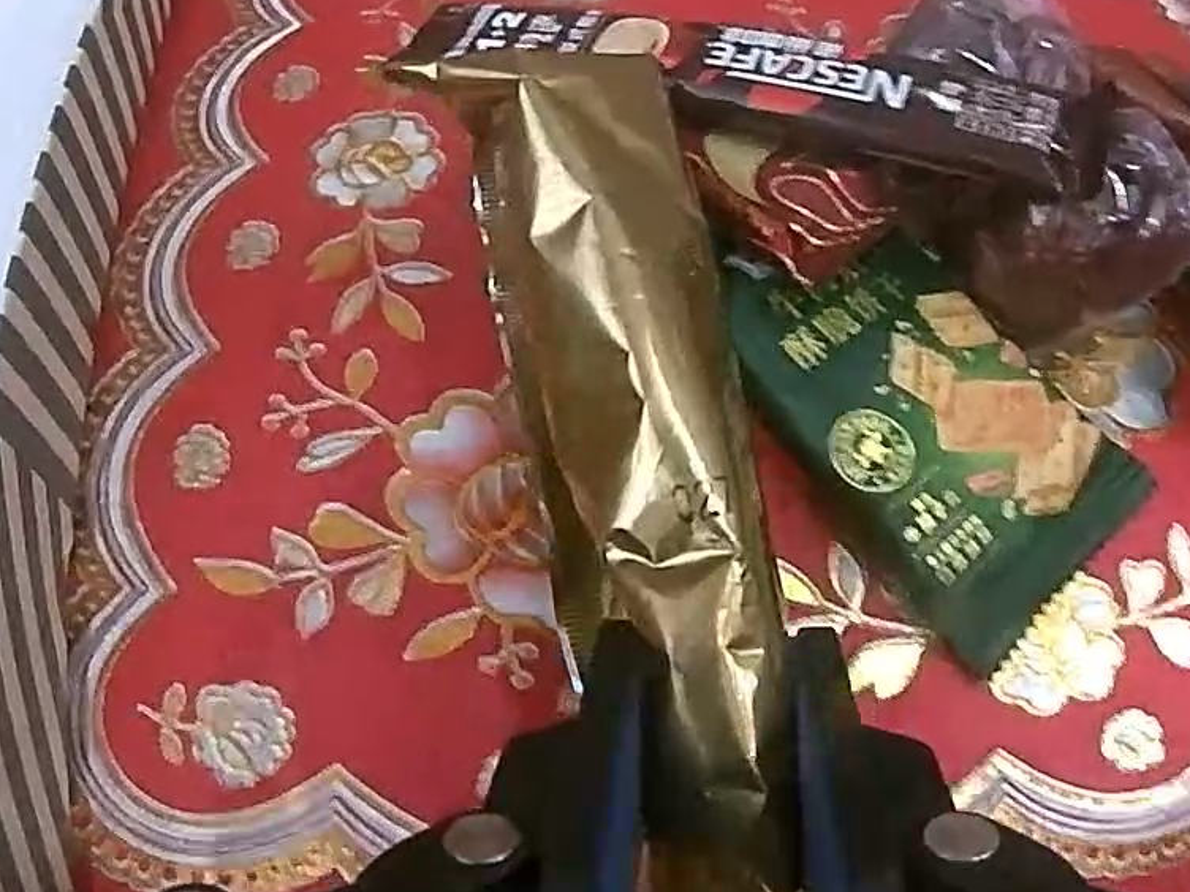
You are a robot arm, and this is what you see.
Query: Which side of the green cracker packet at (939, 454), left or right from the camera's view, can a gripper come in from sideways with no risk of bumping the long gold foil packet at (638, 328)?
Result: right
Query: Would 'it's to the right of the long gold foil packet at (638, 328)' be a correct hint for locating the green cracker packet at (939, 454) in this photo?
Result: yes
